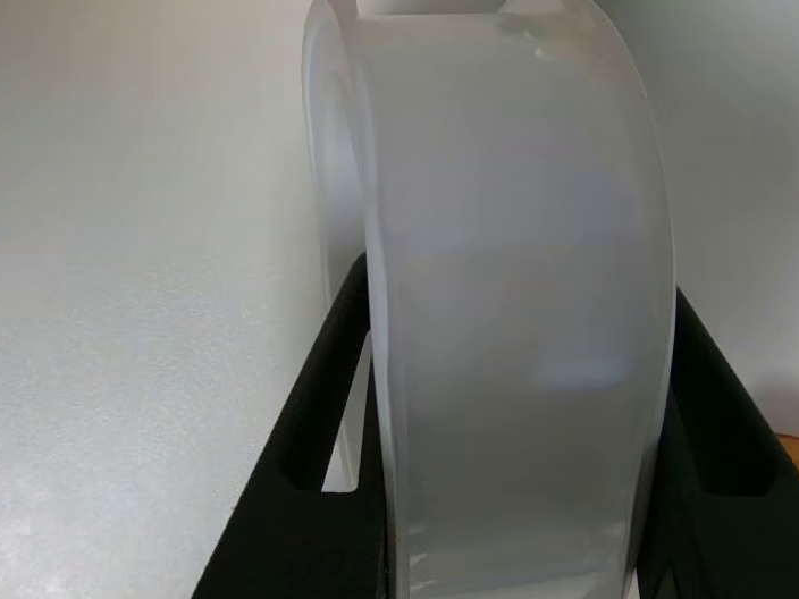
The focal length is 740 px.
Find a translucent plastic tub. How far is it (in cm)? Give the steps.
Location: (487, 163)
Edges: (371, 316), (672, 279)
Span in the image = √((672 − 371)² + (316 − 279)²) = 303 px
Physical span ≈ 3.4 cm
Distance = focal length × physical span ÷ span in the image = 740 × 3.4 ÷ 303 = 8.3 cm
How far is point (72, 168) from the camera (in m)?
0.18
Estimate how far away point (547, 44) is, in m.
0.09
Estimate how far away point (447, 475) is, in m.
0.08
